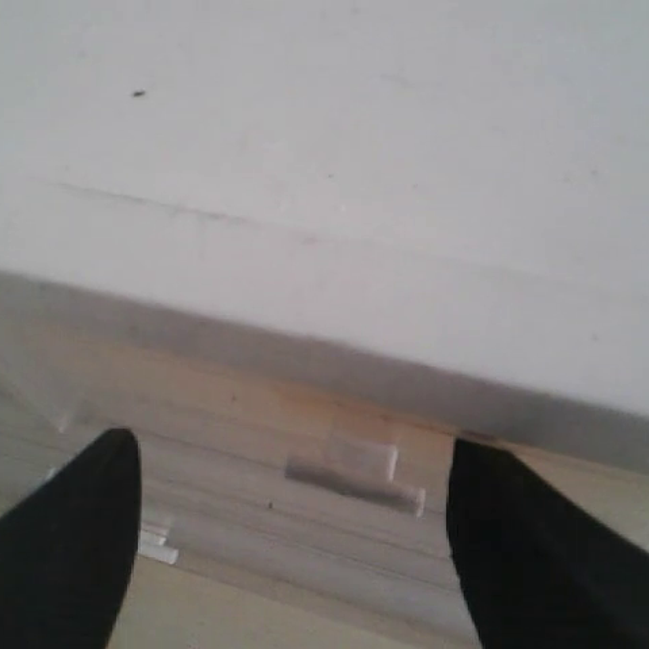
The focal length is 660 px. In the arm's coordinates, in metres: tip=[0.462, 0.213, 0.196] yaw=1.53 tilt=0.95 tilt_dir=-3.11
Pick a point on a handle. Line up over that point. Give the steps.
Handle: pixel (352, 477)
Spot straight below the gripper: (335, 635)
Error right in the picture ≈ 0.010 m
Error up in the picture ≈ 0.006 m
Picture right, in the arm's axes = (cos(yaw), sin(yaw)) = (cos(1.53), sin(1.53)) = (0.041, 0.999)
Picture up, in the arm's axes = (-sin(yaw), cos(yaw)) = (-0.999, 0.041)
Move = error right · picture right + error up · picture up = 0.010 · (0.041, 0.999) + 0.006 · (-0.999, 0.041) = (-0.006, 0.010) m
New position = tip + move = (0.462, 0.213) + (-0.006, 0.010) = (0.456, 0.223) m
Distance to move = √((-0.006)² + 0.010²) = 0.012 m
Lined up before the move (within 0.02 m)? 0.012 < 0.02, so yes
